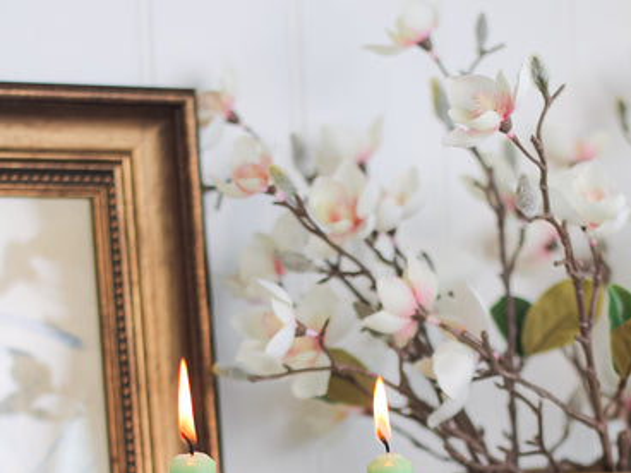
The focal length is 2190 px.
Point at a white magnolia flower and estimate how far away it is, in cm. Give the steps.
Location: (292, 336)
Opposite edges: (252, 374), (336, 299)
Apparent size = √((336 − 252)² + (374 − 299)²) = 113 px
True size ≈ 6.4 cm
Distance from the camera = focal length × true size / apparent size = 2190 × 6.4 / 113 = 124.0 cm
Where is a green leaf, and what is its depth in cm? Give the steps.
Location: (556, 317)
Opposite edges: (523, 353), (590, 280)
Apparent size = √((590 − 523)² + (353 − 280)²) = 99 px
True size ≈ 5.9 cm
Distance from the camera = focal length × true size / apparent size = 2190 × 5.9 / 99 = 130.5 cm
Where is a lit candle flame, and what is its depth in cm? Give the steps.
Location: (186, 408)
Opposite edges: (182, 360), (191, 451)
Apparent size = √((191 − 182)² + (451 − 360)²) = 91 px
True size ≈ 4.3 cm
Distance from the camera = focal length × true size / apparent size = 2190 × 4.3 / 91 = 103.5 cm
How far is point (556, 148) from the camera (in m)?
1.363
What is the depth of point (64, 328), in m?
1.273
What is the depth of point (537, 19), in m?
1.442
